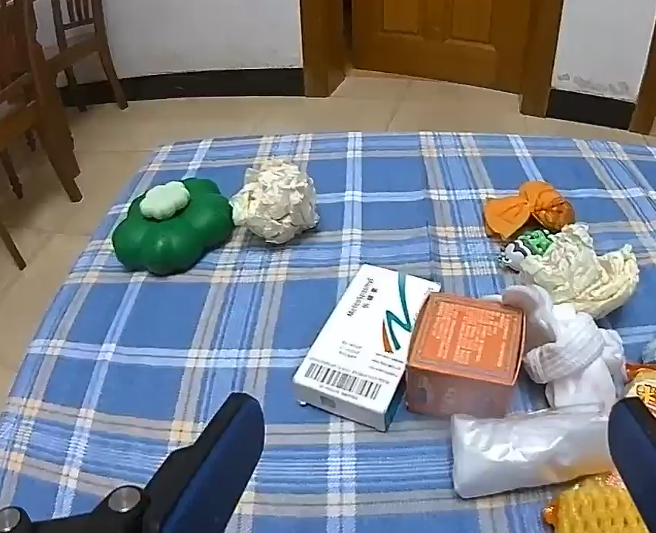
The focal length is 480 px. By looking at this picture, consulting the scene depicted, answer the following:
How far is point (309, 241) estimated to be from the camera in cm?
33.6

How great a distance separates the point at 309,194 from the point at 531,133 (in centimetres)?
151.6

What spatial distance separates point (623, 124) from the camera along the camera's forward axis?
155.8 centimetres

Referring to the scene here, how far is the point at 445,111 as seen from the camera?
1735 mm

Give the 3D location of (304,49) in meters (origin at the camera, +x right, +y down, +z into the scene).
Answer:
(-0.131, -0.879, 1.809)

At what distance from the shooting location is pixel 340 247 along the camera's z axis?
32.8 cm

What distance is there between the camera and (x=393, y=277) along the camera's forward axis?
270 millimetres

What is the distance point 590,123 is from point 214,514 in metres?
1.945

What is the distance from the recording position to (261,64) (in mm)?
1917

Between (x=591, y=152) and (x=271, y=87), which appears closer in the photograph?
(x=591, y=152)

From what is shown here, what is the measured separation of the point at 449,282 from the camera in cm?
29.0

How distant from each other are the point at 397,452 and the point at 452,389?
4.4cm

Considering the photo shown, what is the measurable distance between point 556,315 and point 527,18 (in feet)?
5.936

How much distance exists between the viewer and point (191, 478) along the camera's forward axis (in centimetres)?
8.0

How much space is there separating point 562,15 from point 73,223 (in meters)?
1.855

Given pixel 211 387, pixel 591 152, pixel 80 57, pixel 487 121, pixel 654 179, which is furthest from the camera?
pixel 80 57

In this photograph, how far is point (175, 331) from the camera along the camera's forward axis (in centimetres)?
28.7

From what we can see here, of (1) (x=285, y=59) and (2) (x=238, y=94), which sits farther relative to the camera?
(2) (x=238, y=94)

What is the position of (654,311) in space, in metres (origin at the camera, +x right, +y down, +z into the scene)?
(0.203, 0.029, 0.247)

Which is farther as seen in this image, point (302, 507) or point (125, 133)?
point (125, 133)

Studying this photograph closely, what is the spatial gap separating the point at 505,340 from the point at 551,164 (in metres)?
0.256

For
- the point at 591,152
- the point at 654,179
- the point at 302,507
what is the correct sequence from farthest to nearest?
the point at 591,152 > the point at 654,179 > the point at 302,507

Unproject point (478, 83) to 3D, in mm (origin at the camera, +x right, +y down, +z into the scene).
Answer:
(625, -802, 1888)
